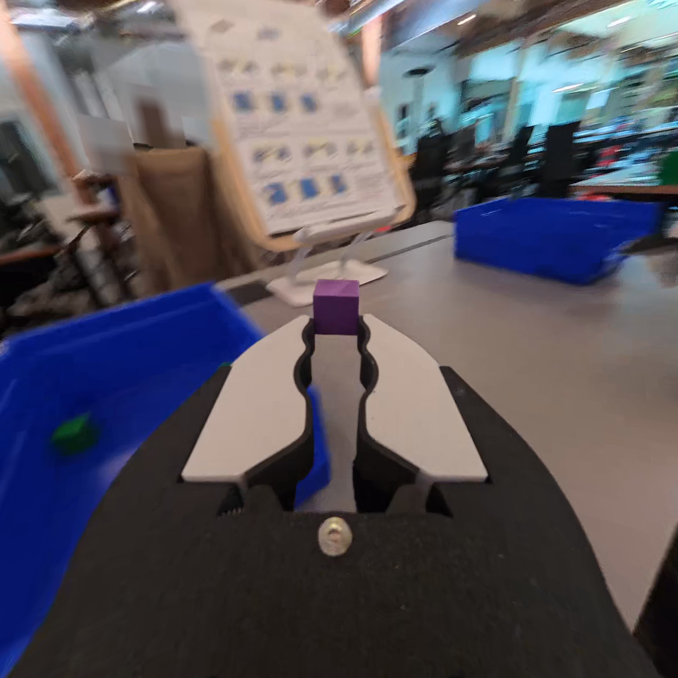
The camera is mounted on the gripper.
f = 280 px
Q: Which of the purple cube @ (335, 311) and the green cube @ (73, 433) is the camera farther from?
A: the green cube
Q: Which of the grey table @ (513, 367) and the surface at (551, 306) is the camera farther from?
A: the surface at (551, 306)
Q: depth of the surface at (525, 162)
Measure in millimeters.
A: roughly 3304 millimeters
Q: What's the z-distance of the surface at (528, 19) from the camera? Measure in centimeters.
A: roughly 473.2 centimeters
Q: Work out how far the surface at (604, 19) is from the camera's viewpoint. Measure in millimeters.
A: roughly 4606 millimeters
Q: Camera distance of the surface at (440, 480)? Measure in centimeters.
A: roughly 6.2 centimeters
